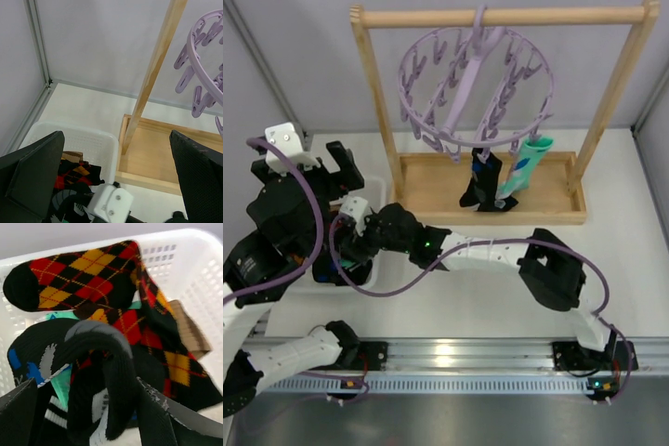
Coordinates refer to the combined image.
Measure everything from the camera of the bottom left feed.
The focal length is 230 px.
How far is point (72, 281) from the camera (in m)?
0.294
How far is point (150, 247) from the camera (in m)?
0.307
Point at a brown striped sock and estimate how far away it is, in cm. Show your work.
Location: (189, 329)
Edges: (169, 301), (203, 355)
Size in the image = √((203 − 169)² + (355 − 301)²) = 64 px
Real size ≈ 8.0 cm
Depth = focal length × real size / size in the image = 230 × 8.0 / 64 = 28.8 cm
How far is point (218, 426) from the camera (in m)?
0.076
